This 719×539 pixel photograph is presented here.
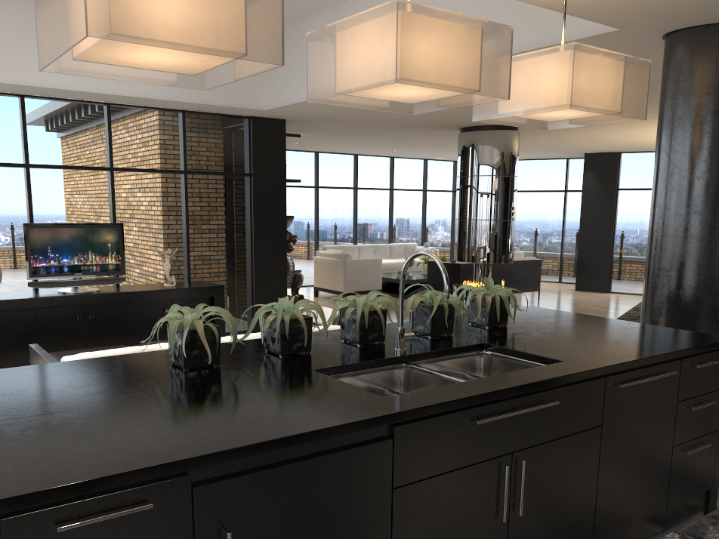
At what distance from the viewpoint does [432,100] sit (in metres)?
2.74

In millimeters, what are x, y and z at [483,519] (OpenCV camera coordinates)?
(412, 829, 2149)

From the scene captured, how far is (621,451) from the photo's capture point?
260 centimetres

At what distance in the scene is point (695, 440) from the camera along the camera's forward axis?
9.69 feet

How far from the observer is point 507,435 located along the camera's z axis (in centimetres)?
218

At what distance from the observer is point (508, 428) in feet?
7.15

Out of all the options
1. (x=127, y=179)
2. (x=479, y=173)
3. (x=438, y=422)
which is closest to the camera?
(x=438, y=422)

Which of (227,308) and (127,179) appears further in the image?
(227,308)

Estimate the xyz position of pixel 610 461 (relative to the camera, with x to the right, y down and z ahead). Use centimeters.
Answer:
(98, 75, 256)

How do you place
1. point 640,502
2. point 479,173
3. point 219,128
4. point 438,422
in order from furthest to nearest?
point 479,173
point 219,128
point 640,502
point 438,422

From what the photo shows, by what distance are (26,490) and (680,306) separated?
401 centimetres

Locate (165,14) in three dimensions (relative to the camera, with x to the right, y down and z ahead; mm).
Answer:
(-494, -644, 1753)

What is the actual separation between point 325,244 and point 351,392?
12.1 meters

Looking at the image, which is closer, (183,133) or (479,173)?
(183,133)

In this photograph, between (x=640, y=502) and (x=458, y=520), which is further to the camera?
(x=640, y=502)

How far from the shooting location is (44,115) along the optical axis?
7145mm

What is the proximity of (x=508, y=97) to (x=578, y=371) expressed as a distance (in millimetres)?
1036

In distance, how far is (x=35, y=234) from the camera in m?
6.72

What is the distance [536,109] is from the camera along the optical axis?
113 inches

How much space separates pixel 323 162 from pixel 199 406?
12281mm

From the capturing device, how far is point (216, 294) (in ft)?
24.9

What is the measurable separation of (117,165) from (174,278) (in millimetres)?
1417

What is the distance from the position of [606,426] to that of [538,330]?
0.76 meters
